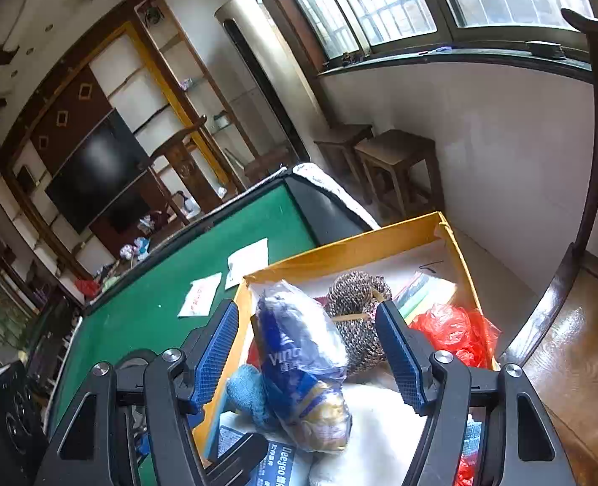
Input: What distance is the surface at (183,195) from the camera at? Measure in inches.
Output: 88.7 in
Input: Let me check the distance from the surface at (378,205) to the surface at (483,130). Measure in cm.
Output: 88.8 cm
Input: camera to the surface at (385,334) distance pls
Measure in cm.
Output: 9.8 cm
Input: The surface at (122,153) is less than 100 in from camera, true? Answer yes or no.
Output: Yes
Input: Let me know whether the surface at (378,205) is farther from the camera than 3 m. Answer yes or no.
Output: No
